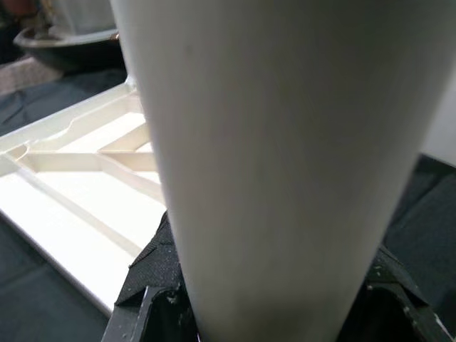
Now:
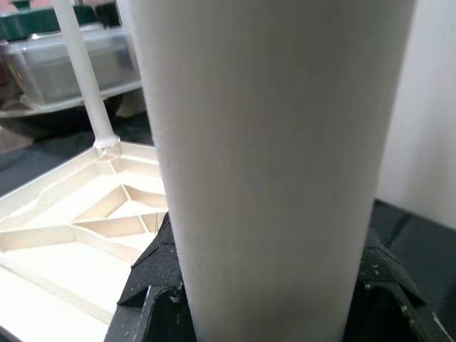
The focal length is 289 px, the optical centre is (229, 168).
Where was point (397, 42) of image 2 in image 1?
out of view
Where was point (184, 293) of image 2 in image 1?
on the gripper
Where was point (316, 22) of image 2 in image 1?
out of view
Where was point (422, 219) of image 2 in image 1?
out of view
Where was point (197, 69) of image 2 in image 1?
out of view
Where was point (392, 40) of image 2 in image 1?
out of view
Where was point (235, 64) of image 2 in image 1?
out of view
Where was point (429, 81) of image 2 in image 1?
out of view
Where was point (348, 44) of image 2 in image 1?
out of view
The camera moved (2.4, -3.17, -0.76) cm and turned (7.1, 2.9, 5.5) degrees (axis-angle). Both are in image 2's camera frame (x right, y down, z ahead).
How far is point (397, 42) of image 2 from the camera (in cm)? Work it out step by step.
In image 1: out of view, so can't triangulate
Depth by eye ≈ 3.9 cm
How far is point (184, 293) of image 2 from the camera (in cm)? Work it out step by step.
In image 1: it moves with the camera, so can't triangulate
Depth by eye ≈ 6.0 cm
